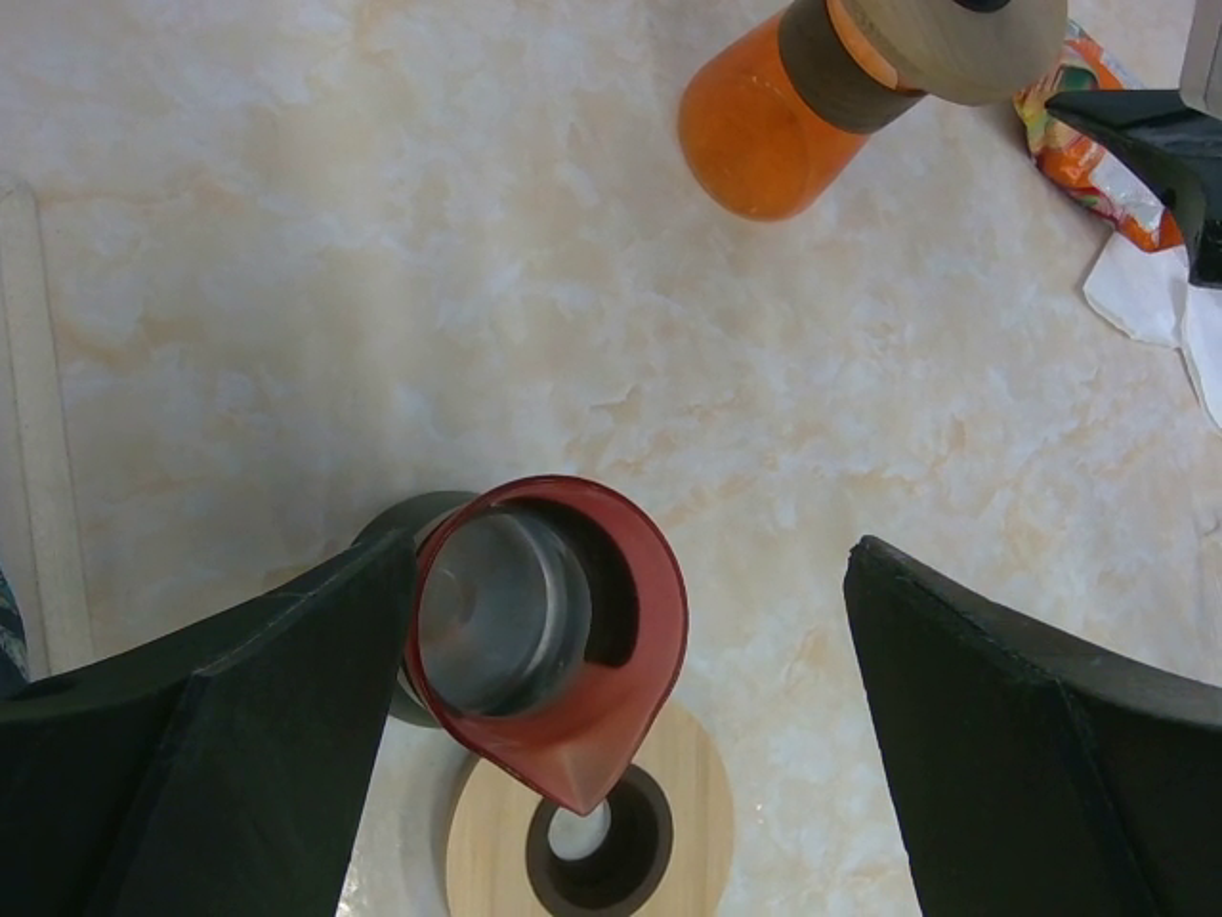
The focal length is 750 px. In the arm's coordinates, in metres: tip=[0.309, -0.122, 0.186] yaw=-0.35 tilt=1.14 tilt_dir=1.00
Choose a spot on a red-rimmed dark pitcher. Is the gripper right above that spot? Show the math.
Red-rimmed dark pitcher: pixel (545, 639)
Going straight down, the gripper lands at: (453, 591)
Error right in the picture ≈ 0.038 m
Error up in the picture ≈ -0.018 m
Picture right, in the arm's axes = (cos(yaw), sin(yaw)) = (cos(-0.35), sin(-0.35)) = (0.939, -0.343)
Picture up, in the arm's axes = (-sin(yaw), cos(yaw)) = (0.343, 0.939)
Move = error right × picture right + error up × picture up = 0.038 × (0.939, -0.343) + (-0.018) × (0.343, 0.939) = (0.030, -0.030) m
Target = tip + move = (0.309, -0.122) + (0.030, -0.030) = (0.339, -0.152) m
Distance to move = √(0.030² + (-0.030)²) = 0.042 m
Lined up (within 0.02 m)? 0.042 ≥ 0.02, so no
